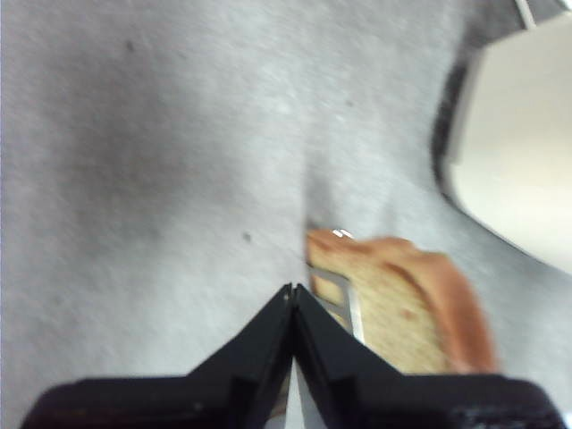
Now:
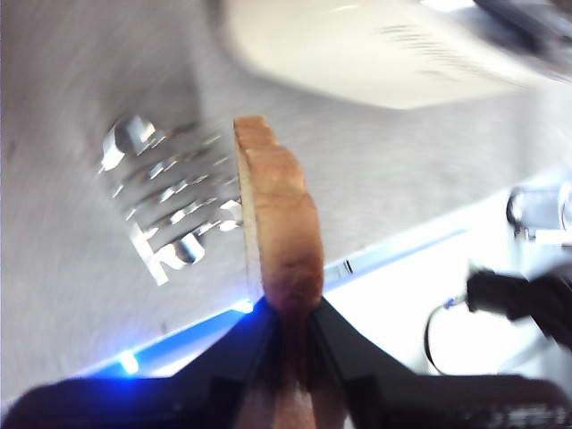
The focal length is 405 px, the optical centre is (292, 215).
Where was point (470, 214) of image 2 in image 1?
out of view
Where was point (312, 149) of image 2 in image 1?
[489, 300]
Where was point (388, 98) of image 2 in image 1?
out of view
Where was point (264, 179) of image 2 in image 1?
moved
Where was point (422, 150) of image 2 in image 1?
out of view
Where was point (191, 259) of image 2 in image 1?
hidden
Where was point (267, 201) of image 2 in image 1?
moved
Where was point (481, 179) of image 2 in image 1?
out of view
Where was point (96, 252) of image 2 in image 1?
hidden
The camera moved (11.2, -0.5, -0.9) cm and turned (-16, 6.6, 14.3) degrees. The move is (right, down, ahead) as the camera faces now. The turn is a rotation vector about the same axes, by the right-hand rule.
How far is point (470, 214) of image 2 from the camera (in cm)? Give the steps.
In image 1: out of view, so can't triangulate
Estimated depth ≈ 56.5 cm
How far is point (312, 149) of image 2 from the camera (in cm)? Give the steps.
In image 1: (489, 300)
Lens distortion: small
Corrected for the turn = (489, 300) rotated by (16, -6.6, -14.3) degrees = (434, 142)
Parallax in x = 434 − 312 = 122 px
Pixels from centre = 434 − 292 = 142 px
Depth = (focal length × move right − pixels from centre × move ahead) ÷ parallax = (405 × 11.2 − 142 × (-0.9)) ÷ 122 = (4536 − (-127.8)) ÷ 122 = 4663.8 ÷ 122 = 38.2 cm
